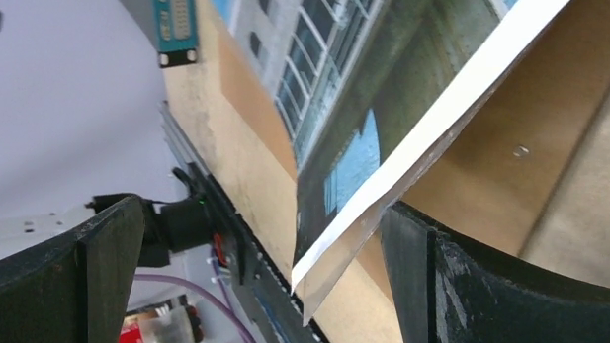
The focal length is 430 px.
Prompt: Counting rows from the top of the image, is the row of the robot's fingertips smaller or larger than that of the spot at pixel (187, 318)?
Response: smaller

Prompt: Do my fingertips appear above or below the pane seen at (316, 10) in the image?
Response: below

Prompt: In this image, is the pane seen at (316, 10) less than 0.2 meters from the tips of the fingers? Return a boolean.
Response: true

